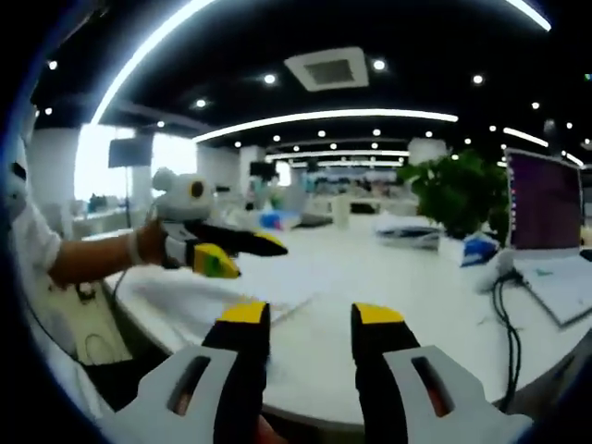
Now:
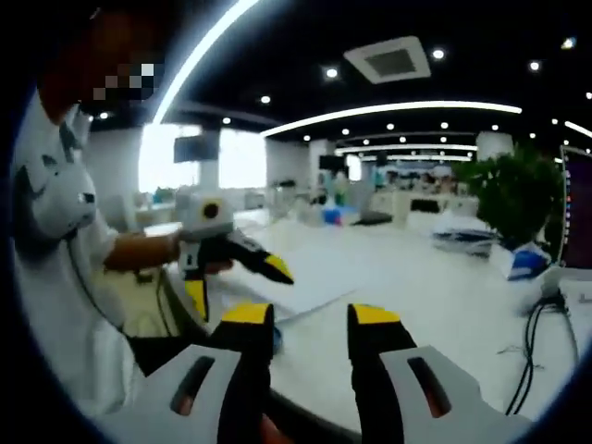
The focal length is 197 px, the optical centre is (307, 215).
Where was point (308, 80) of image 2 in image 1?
[246, 86]
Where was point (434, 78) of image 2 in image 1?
[371, 87]
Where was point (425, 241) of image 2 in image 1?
[370, 239]
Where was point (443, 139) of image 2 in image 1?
[374, 145]
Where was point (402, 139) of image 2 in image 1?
[333, 146]
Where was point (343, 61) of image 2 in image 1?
[283, 68]
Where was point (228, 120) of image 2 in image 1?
[162, 124]
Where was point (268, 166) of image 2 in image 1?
[199, 174]
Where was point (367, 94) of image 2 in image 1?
[303, 102]
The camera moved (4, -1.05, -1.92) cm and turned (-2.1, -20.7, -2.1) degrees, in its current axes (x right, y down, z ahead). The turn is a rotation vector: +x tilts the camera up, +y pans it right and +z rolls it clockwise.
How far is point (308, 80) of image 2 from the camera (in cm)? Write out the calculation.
Same point in image 1: (246, 86)
Lens distortion: too large to triangulate
Depth by eye: about 296.2 cm
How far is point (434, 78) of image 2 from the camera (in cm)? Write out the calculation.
Same point in image 1: (371, 87)
Lens distortion: too large to triangulate
Depth by eye: about 220.6 cm
